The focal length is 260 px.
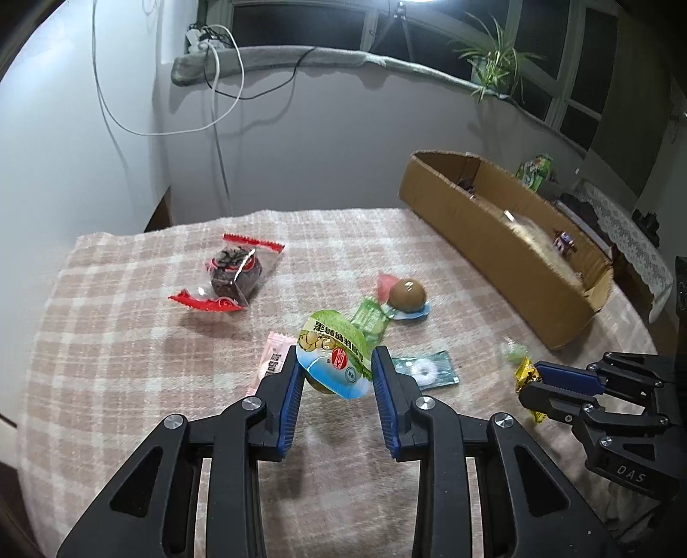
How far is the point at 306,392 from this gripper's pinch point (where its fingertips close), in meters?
0.03

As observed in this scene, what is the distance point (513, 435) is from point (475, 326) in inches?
5.79

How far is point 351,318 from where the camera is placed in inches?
7.05

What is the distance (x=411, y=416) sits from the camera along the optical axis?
0.234 ft

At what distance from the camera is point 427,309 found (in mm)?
187

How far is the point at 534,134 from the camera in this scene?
0.61 m

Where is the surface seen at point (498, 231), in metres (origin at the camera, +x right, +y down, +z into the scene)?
(0.135, -0.045, 0.191)

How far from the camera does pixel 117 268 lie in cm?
17.5

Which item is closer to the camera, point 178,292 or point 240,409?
point 240,409

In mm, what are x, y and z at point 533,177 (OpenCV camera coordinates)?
(669, -373, 668)

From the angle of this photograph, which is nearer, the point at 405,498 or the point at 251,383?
the point at 405,498

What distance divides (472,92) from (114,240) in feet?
2.69

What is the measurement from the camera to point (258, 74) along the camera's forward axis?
15.89 inches

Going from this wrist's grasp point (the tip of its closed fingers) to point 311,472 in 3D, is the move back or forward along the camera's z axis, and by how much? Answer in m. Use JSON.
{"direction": "back", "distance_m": 0.021}

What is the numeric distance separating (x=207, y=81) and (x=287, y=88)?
17.6 centimetres

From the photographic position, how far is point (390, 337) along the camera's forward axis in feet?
0.57

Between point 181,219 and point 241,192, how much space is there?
18.7cm

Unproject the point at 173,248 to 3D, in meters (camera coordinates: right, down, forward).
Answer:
(-0.147, -0.033, 0.201)

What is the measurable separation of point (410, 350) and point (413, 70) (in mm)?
629

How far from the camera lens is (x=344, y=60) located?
1.359ft

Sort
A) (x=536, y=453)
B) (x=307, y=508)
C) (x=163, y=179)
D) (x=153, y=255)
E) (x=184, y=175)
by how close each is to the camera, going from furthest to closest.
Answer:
1. (x=184, y=175)
2. (x=163, y=179)
3. (x=153, y=255)
4. (x=307, y=508)
5. (x=536, y=453)

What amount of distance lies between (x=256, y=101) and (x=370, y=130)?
0.912ft

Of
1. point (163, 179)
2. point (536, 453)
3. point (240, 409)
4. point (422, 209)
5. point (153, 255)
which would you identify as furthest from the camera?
point (163, 179)

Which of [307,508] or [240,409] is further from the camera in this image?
[307,508]

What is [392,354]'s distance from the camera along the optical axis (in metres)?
0.16

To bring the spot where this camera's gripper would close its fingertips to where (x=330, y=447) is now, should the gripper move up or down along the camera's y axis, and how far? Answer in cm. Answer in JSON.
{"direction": "down", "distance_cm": 5.0}

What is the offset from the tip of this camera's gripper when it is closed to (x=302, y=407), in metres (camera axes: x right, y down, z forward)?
(-0.020, 0.032, 0.004)
